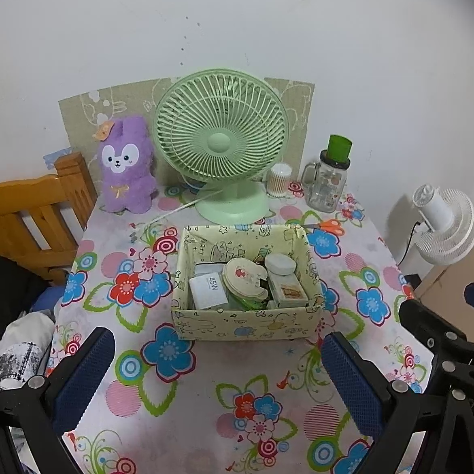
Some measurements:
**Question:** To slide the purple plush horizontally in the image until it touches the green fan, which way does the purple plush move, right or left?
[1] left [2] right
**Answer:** [2] right

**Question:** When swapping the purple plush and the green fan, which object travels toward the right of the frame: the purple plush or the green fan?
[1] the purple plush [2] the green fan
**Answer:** [1] the purple plush

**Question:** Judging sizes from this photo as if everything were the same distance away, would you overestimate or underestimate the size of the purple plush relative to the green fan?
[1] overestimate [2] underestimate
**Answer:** [2] underestimate

